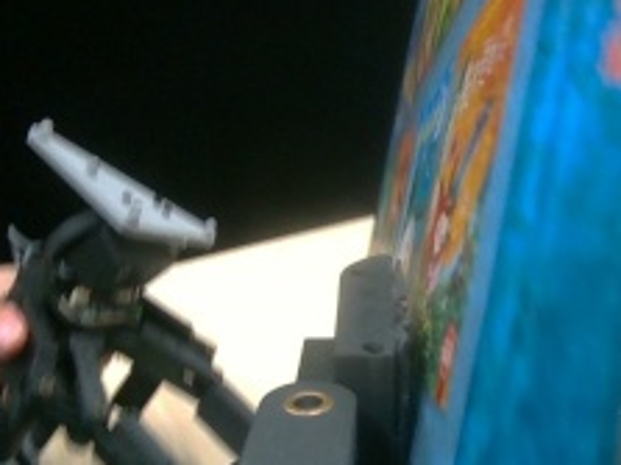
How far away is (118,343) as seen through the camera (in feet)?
0.975

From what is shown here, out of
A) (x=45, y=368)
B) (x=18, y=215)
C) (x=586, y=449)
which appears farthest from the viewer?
(x=18, y=215)

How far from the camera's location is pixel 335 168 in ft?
4.590

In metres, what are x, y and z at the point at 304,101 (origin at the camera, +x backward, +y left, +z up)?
(-1.330, 0.008, 0.281)

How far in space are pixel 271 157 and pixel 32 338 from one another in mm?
1094

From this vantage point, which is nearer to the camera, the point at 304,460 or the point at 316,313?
the point at 304,460

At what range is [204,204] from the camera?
1.287 m

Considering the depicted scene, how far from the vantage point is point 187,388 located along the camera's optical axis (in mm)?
306

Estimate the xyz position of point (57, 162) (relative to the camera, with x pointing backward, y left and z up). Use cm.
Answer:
(-27.6, 10.9, 3.0)

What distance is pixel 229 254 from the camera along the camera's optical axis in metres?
0.620

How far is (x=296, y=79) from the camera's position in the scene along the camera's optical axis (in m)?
1.310

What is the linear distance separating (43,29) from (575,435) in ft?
3.944

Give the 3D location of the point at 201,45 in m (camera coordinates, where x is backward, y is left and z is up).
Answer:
(-1.212, 0.205, 0.359)

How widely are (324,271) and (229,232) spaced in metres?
0.786

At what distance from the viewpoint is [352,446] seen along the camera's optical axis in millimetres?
63

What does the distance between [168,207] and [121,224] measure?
0.111ft

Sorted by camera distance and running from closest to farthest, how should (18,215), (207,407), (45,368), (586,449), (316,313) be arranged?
(586,449), (45,368), (207,407), (316,313), (18,215)

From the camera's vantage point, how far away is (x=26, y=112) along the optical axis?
110.7cm

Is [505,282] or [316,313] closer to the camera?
[505,282]

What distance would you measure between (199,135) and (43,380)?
3.442 ft

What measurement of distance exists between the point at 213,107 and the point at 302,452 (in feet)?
4.038

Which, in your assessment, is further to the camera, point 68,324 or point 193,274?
point 193,274

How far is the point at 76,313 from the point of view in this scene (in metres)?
0.271
